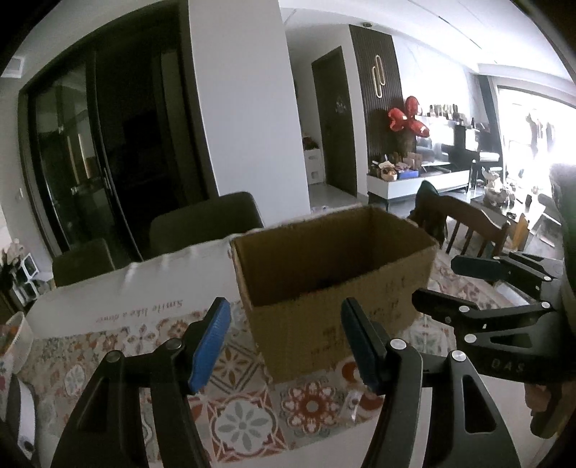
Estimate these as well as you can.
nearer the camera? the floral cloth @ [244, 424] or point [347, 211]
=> floral cloth @ [244, 424]
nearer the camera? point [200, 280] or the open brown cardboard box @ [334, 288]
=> open brown cardboard box @ [334, 288]
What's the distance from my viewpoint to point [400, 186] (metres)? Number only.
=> 2.12
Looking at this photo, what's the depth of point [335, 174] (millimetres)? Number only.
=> 3230
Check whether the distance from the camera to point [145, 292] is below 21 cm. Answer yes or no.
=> No.
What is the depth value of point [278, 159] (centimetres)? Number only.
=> 134
